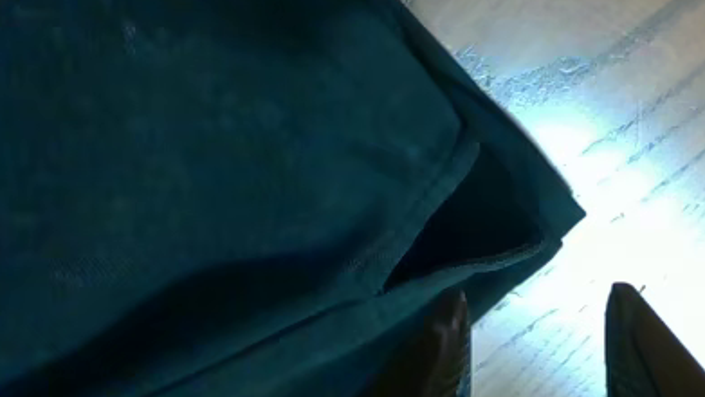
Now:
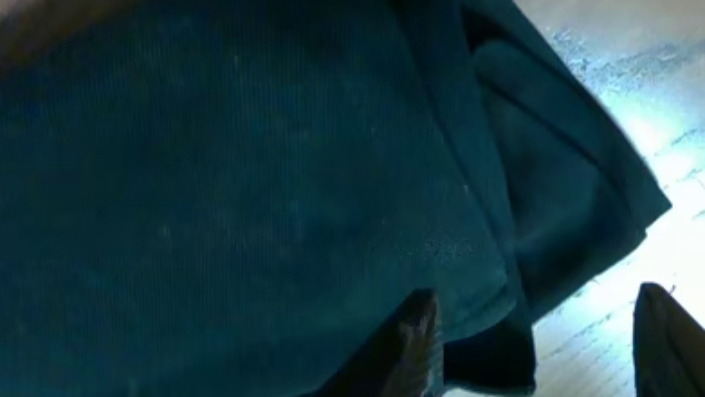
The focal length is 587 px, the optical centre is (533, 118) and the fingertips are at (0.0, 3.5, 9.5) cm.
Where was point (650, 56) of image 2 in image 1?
[552, 70]
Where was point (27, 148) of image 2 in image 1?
out of view
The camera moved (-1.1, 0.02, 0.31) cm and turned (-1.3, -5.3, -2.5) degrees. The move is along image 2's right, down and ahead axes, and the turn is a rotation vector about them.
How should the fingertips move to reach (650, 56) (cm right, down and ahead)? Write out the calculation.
Match in image 1: (552, 70)
Lens distortion: small
Without the rotation = (552, 70) rotated by (1.3, 5.3, 2.5) degrees = (609, 58)
Parallax in x = 609 - 650 = -41 px
Pixels from centre = 609 - 533 = 76 px
Depth = (focal length · move right - pixels from centre · move ahead) / parallax = (587 · (-1.1) - 76 · 0.31) / (-41) = (-645.7 - 23.56) / (-41) = -669.26 / (-41) = 16.3 cm
Right of the camera = (x - centre x) · depth / focal length = (650 - 533) · 16.3 / 587 = 3.2 cm
Down from the camera = (y - centre y) · depth / focal length = (56 - 118) · 16.3 / 587 = -1.7 cm
Offset = (right, down, depth) - fingertips = (3.2, -1.7, 16.3) - (0.0, 3.5, 9.5) = (3.2, -5.2, 6.8) cm
Between the fingers? no
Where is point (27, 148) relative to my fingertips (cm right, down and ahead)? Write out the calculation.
Match in image 1: out of view, so can't triangulate
Estimated depth ≈ 14.6 cm
Right of the camera ≈ -12.8 cm
Down from the camera ≈ 0.8 cm
Offset = (right, down, depth) - fingertips = (-12.8, 0.8, 14.6) - (0.0, 3.5, 9.5) = (-12.8, -2.7, 5.1) cm
Between the fingers? no
